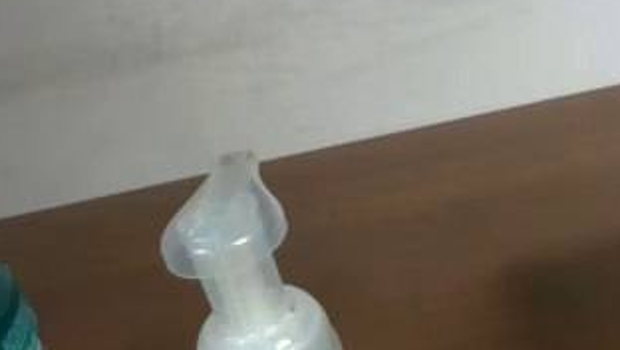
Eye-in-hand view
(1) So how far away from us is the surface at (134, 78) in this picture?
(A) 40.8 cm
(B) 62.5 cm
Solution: B
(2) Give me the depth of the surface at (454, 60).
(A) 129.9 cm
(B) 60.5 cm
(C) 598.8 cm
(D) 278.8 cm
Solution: B
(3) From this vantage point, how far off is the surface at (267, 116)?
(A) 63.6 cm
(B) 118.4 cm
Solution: A
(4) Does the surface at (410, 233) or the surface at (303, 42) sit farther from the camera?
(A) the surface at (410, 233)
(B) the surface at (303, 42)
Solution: B
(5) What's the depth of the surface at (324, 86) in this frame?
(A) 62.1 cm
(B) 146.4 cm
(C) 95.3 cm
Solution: A
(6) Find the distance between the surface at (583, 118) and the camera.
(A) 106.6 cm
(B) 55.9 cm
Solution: B
